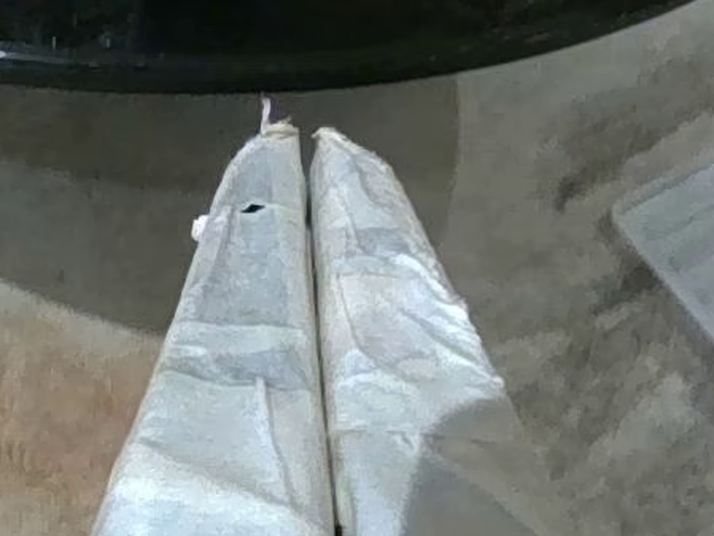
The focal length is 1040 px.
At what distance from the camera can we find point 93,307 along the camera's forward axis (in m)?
0.751

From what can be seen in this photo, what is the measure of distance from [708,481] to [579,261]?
0.626ft

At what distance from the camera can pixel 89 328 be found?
2.437 ft

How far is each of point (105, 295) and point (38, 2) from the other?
44.3 centimetres

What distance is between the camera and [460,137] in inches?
35.75

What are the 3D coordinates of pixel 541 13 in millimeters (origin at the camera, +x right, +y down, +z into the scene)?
(66, -94, 388)

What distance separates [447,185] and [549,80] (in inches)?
6.51

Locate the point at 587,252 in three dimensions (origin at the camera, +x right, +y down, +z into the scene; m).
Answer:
(0.184, -0.014, 0.883)

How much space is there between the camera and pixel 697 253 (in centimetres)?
90.5

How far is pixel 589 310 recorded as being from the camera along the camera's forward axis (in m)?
0.856

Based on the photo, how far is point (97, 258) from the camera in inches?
30.32

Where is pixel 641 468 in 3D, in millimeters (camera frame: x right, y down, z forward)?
(204, 146, 801)

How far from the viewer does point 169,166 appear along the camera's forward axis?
0.824 metres

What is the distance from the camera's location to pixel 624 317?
86.1cm

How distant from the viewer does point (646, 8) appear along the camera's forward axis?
0.406 m
